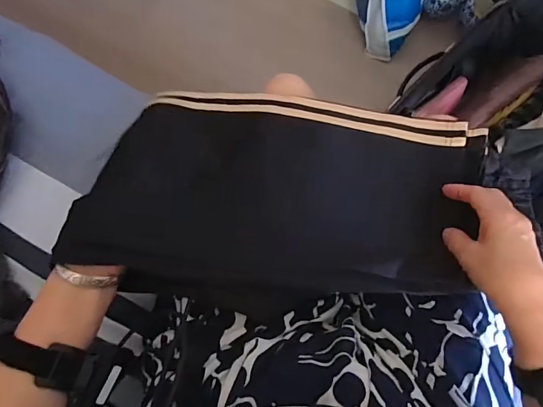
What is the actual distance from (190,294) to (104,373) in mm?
108

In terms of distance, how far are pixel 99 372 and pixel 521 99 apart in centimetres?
94.9

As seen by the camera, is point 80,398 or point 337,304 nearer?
point 80,398

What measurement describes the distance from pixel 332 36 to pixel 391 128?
82.6 centimetres

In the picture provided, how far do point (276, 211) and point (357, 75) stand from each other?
34.25 inches

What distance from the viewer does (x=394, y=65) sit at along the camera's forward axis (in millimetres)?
1119

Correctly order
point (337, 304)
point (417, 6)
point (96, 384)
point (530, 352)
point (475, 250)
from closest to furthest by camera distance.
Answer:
point (530, 352) → point (475, 250) → point (96, 384) → point (337, 304) → point (417, 6)

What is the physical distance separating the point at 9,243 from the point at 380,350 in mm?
461

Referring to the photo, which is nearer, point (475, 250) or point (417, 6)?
point (475, 250)

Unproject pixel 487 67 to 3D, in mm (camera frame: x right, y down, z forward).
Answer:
(525, -332, 970)

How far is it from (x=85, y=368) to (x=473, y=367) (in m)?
0.377

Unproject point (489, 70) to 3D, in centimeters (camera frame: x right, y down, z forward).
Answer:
(53.4, -32.5, 97.3)

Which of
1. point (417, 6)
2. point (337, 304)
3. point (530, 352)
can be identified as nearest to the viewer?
point (530, 352)

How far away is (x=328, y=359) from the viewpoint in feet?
1.206

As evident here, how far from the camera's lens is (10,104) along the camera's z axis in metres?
0.567

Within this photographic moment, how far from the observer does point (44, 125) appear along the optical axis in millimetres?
593

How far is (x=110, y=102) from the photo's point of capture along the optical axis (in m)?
0.677

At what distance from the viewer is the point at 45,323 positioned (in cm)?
37.8

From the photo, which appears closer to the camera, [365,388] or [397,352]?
[365,388]

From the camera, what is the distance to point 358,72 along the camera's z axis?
1.186m

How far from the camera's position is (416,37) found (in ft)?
3.559

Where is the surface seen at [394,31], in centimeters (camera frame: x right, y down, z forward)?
(30.3, -42.1, 99.2)

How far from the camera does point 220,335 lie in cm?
41.7
